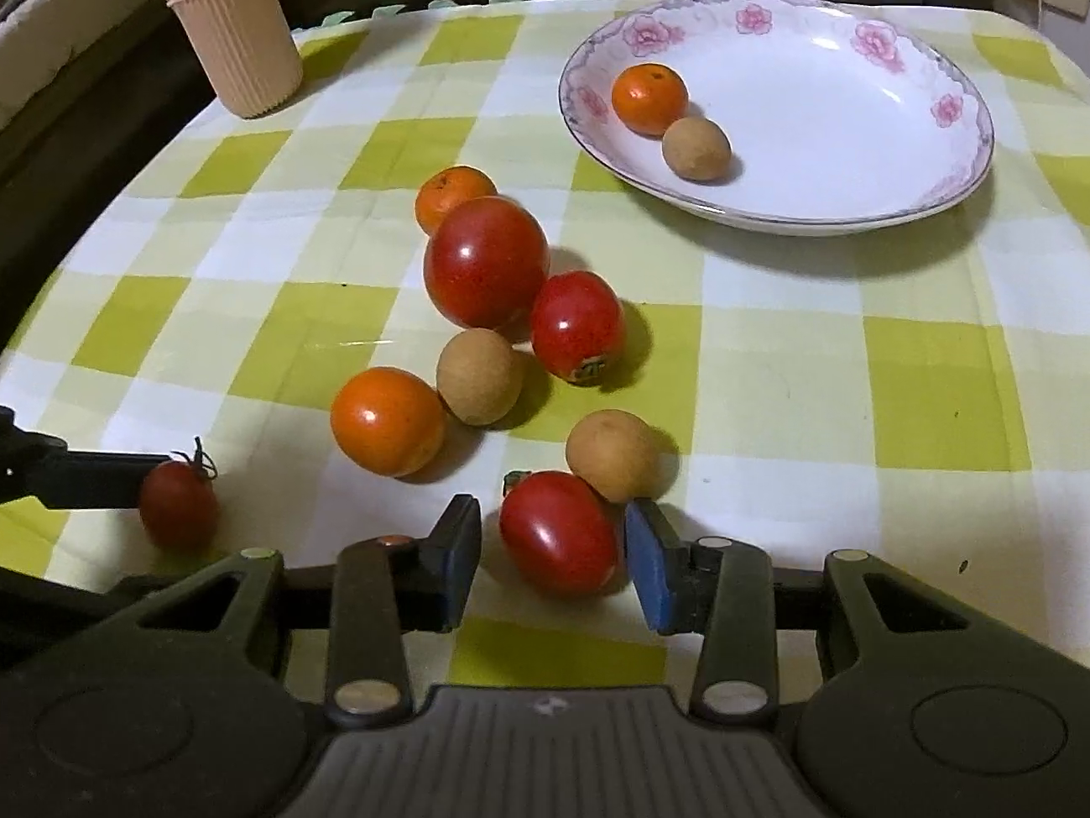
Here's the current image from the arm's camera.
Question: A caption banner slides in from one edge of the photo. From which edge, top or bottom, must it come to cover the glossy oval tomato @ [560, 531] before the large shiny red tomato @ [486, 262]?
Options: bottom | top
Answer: bottom

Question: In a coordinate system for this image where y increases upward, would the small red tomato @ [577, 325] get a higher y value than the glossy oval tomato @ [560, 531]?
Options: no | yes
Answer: yes

